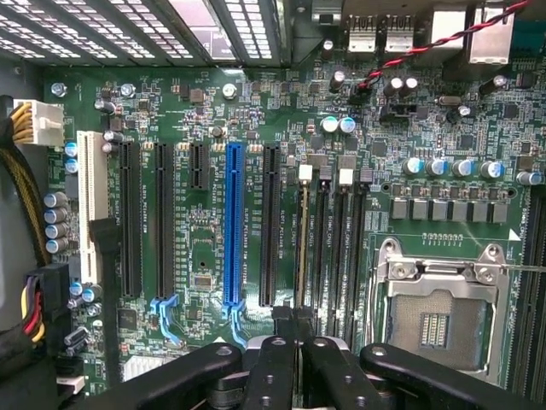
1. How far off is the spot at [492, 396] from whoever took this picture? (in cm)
approximately 8 cm
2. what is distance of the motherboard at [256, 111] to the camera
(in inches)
approximately 7 in
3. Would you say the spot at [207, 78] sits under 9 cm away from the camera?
no
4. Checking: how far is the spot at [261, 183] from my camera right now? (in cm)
approximately 19 cm
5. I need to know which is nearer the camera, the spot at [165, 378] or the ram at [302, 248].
the spot at [165, 378]
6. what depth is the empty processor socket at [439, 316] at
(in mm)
approximately 186 mm
